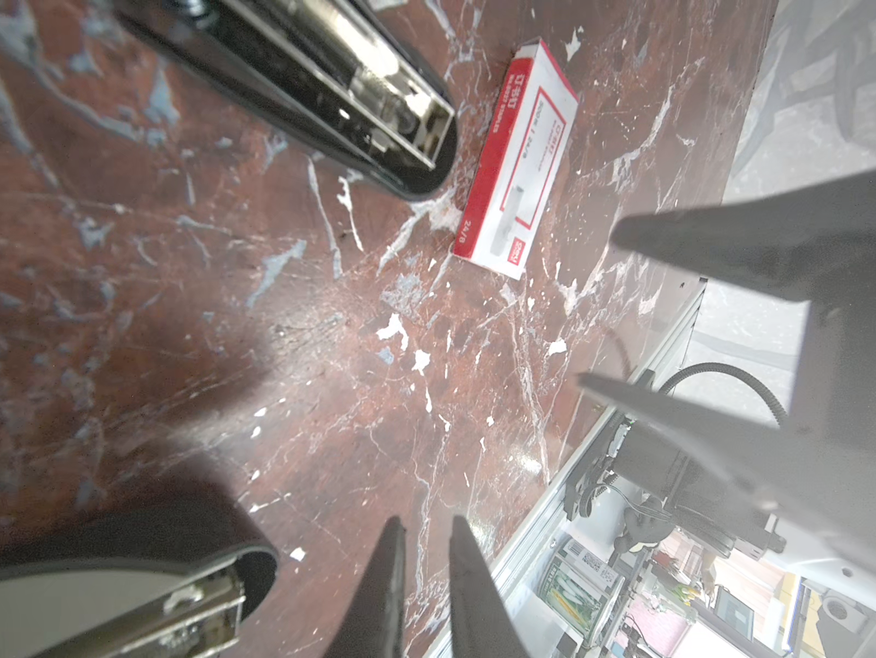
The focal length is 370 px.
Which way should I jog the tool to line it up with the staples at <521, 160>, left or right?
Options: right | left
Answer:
right
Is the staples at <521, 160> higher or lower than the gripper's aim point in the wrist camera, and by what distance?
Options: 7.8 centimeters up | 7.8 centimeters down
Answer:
7.8 centimeters up
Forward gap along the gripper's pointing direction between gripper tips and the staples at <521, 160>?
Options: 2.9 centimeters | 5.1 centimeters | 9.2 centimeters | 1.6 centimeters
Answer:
9.2 centimeters
